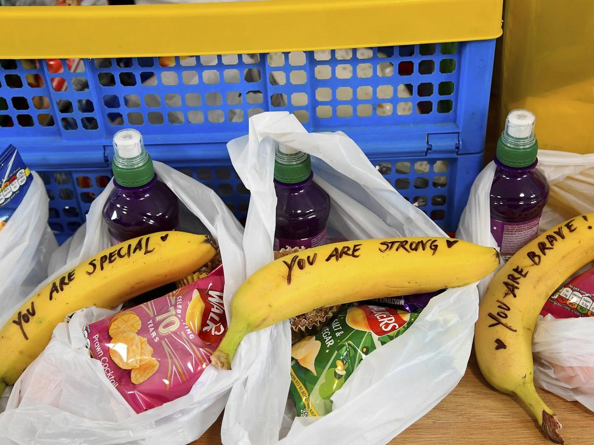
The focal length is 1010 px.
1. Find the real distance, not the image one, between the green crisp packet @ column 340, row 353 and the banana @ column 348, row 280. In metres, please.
It comes to 0.06m.
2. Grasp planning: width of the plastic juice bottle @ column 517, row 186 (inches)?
Probably around 2in.
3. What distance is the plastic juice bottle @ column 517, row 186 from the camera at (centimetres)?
I'd say 86cm.
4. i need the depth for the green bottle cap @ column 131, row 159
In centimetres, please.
I'd say 81cm.
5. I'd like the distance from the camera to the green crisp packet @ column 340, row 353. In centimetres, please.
Around 78cm.
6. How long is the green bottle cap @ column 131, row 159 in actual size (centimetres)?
Approximately 5cm.
